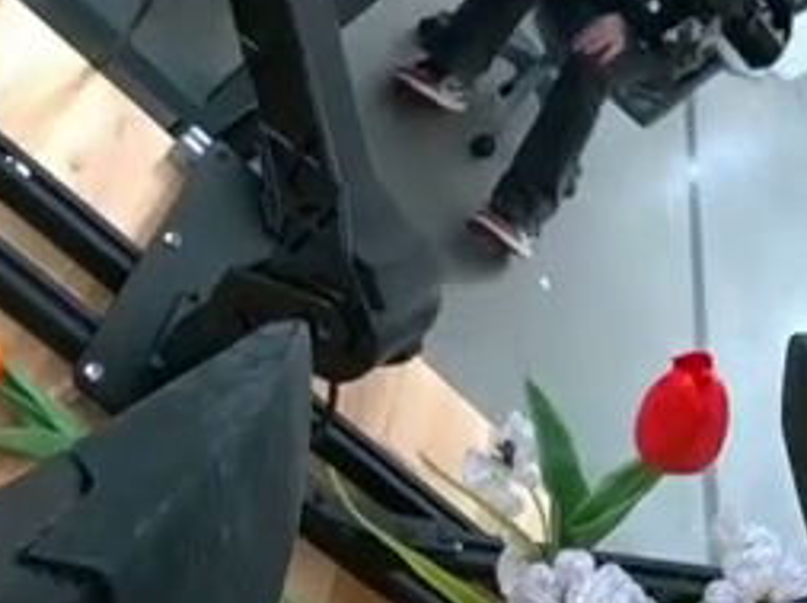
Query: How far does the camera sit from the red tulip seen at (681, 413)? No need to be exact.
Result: 35 centimetres
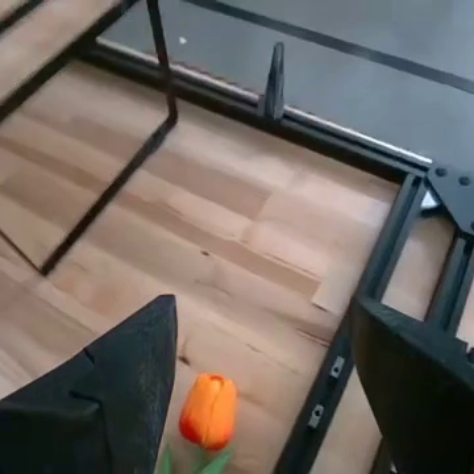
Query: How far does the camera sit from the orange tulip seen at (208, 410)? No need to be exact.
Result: 27 centimetres
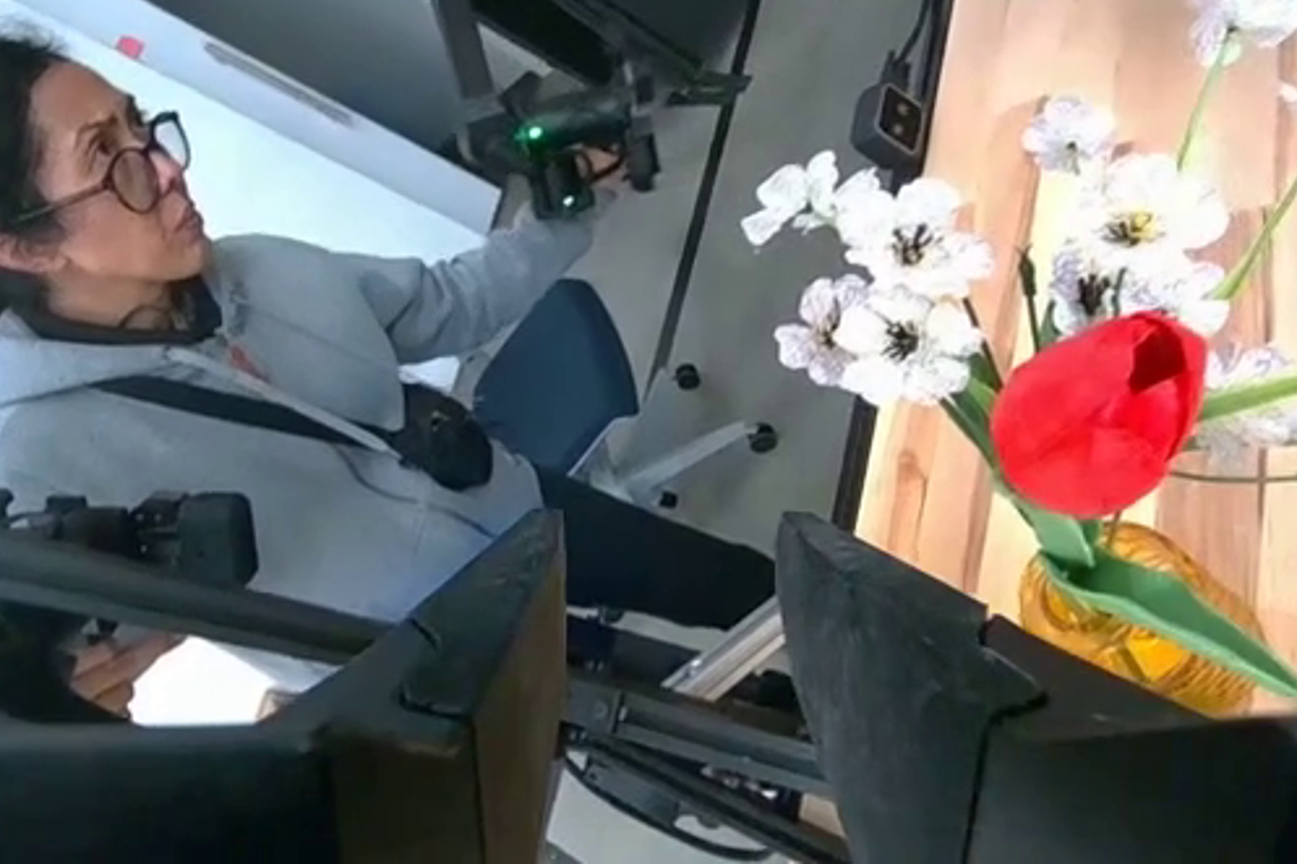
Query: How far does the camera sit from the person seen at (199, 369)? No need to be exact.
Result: 58 centimetres
